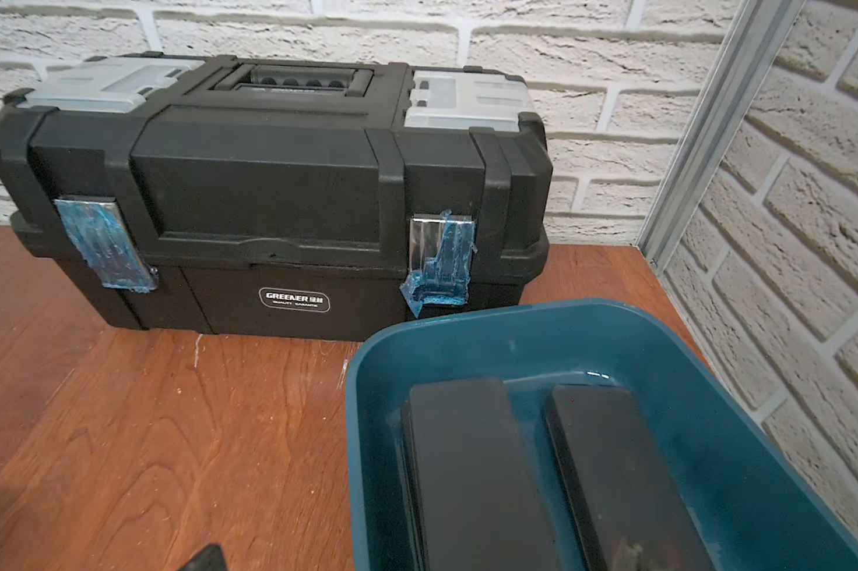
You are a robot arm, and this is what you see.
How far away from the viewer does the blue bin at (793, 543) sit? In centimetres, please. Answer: 22.8 centimetres
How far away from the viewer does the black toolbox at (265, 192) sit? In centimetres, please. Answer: 25.9 centimetres
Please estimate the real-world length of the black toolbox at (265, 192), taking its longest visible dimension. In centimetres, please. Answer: 36.9 centimetres
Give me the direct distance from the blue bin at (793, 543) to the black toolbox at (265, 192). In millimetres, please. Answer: 379 millimetres
